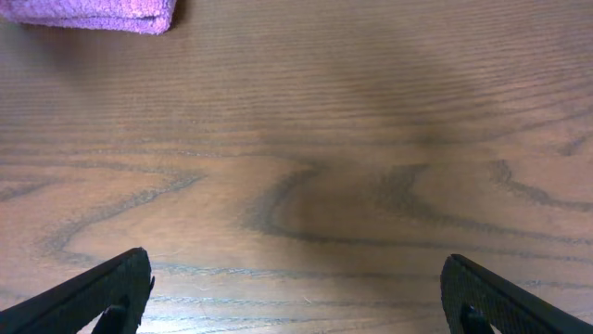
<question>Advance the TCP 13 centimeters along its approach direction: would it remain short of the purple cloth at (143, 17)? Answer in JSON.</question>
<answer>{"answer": true}</answer>
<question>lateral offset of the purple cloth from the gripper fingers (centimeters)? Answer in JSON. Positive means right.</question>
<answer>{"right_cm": -11.8}</answer>
